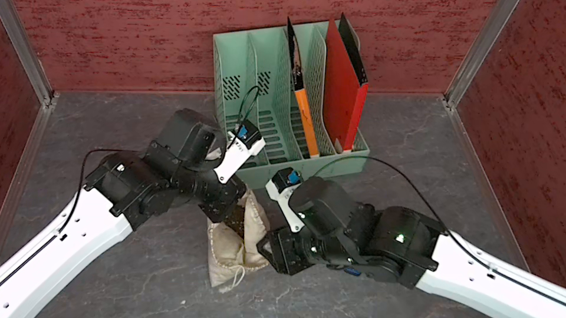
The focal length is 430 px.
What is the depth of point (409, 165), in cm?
108.8
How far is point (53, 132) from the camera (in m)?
1.16
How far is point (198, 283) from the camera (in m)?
0.89
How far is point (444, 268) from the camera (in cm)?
45.7
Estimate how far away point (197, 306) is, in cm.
86.1
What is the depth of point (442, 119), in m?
1.19
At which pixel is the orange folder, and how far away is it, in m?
(293, 45), 0.902 m
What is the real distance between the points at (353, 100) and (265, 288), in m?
0.43
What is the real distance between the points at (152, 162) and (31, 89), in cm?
84.0
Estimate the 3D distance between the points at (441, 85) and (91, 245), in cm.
113.3
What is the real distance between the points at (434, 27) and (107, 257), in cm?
97.4
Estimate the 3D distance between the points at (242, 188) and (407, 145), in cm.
68.8
